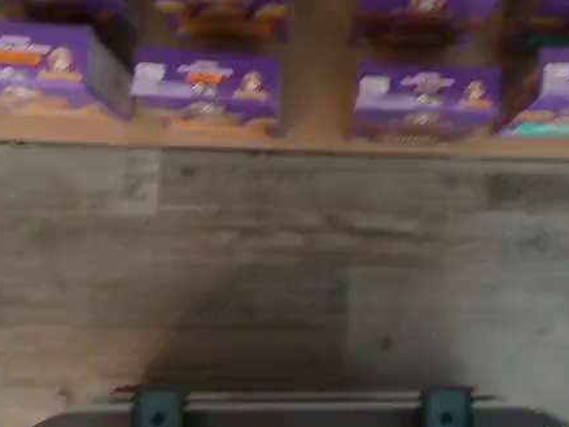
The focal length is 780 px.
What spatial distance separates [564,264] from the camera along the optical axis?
3.305ft

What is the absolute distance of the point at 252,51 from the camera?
3.152ft

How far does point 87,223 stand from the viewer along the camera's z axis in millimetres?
1026

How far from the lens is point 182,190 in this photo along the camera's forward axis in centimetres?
102.6

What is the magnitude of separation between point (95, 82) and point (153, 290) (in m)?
0.33

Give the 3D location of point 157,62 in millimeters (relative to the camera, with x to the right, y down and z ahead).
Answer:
(-122, -144, 754)

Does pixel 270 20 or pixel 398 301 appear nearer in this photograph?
pixel 270 20

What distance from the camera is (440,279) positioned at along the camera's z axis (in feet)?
3.32

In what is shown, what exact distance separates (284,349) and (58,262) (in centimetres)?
31.0

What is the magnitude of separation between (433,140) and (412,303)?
8.79 inches

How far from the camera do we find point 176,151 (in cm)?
102.8

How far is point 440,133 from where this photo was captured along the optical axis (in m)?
0.86

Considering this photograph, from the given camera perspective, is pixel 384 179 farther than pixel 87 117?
Yes

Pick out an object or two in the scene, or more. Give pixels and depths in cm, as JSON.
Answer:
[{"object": "wooden floor", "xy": [289, 256], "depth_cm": 101.7}]

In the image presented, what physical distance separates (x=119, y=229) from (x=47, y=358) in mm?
185

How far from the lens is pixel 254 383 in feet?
3.31

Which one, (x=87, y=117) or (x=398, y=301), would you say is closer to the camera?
(x=87, y=117)

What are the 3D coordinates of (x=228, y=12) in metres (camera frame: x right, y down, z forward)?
(-0.061, -0.222, 0.862)
